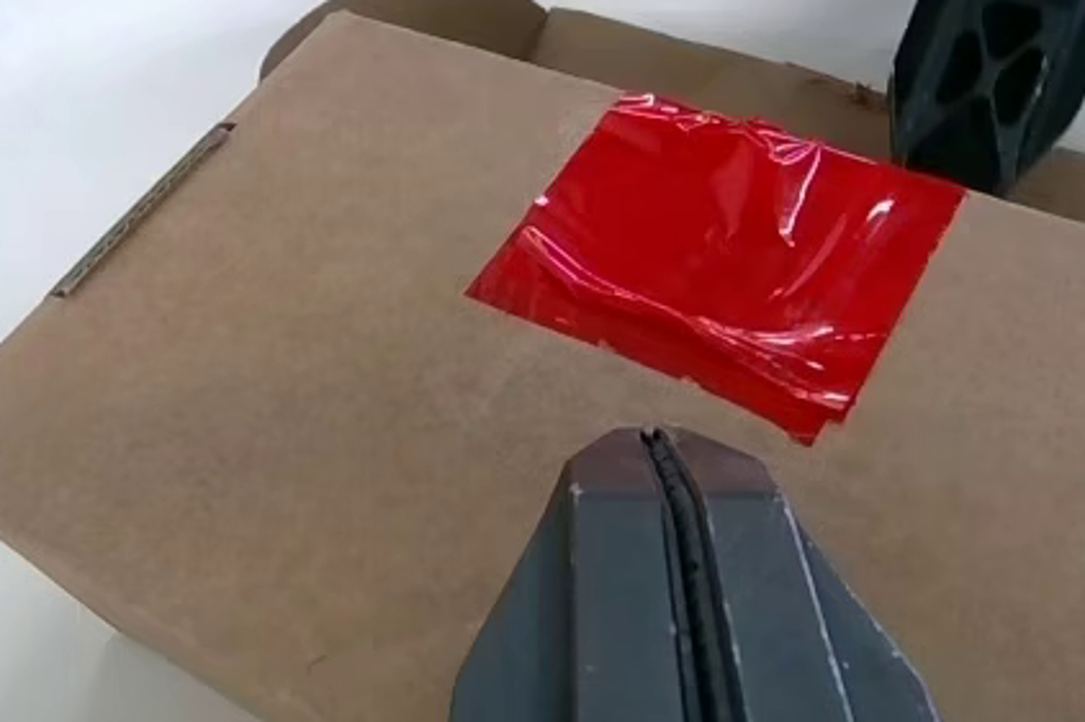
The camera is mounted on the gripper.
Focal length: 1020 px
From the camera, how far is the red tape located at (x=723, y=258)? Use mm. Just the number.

120

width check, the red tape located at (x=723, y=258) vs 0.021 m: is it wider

yes

